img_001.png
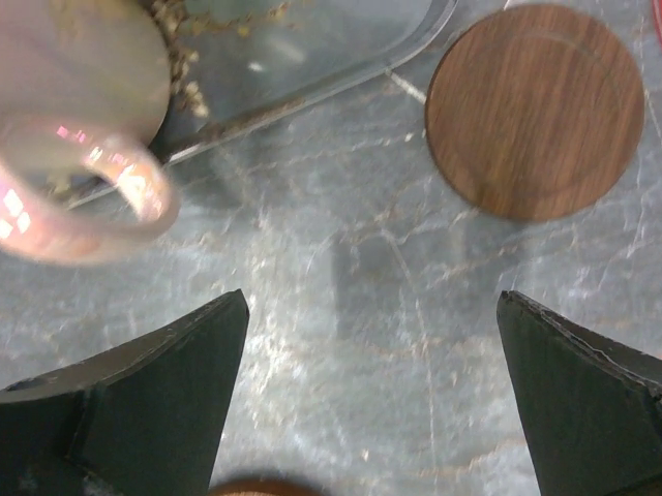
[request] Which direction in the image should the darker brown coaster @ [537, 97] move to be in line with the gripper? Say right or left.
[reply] Left.
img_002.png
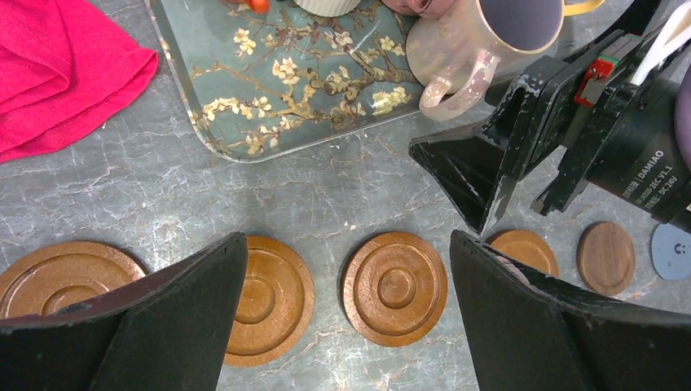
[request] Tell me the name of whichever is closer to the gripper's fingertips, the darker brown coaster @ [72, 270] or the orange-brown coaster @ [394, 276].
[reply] The orange-brown coaster.
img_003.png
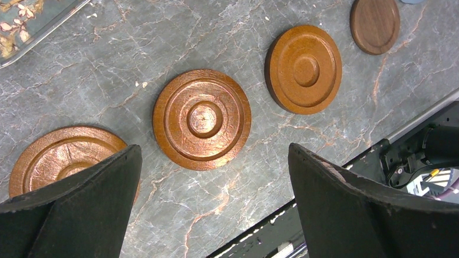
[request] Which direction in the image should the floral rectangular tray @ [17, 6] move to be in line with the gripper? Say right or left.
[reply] Right.
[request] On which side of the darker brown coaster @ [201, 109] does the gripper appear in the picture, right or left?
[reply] Right.
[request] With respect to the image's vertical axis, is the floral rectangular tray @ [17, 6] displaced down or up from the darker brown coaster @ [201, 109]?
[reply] Up.
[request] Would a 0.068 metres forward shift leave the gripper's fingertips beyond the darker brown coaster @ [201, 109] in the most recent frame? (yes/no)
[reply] No.
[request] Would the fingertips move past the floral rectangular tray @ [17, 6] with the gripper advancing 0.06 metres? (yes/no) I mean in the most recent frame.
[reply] No.
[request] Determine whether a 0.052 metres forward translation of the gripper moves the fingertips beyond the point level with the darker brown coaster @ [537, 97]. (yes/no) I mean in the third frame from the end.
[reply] No.
